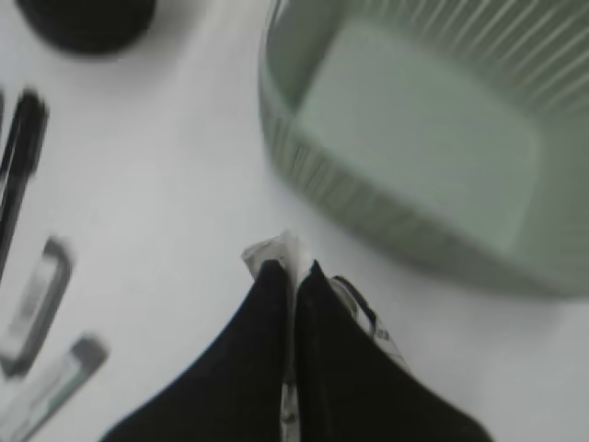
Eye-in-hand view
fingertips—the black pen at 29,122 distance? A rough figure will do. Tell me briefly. That's about 214mm.
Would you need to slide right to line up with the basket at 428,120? Yes.
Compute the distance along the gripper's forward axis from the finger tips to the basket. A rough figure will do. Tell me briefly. It's 215mm.
